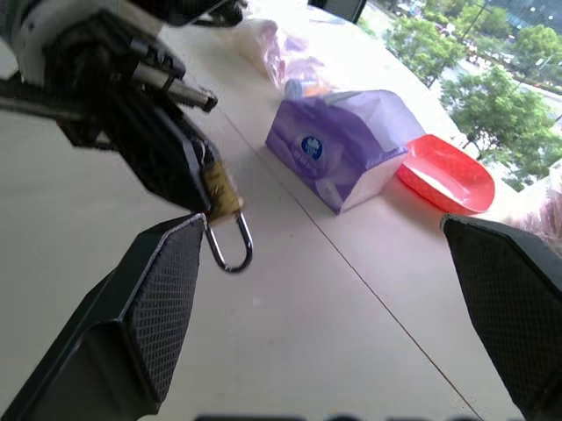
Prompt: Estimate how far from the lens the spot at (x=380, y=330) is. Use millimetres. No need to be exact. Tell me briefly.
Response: The depth of the spot at (x=380, y=330) is 279 mm.

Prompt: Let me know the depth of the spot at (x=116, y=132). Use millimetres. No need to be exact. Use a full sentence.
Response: From the viewpoint of this photo, the spot at (x=116, y=132) is 138 mm away.

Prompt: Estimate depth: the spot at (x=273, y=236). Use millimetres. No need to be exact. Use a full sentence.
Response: The photo places the spot at (x=273, y=236) at a depth of 315 mm.

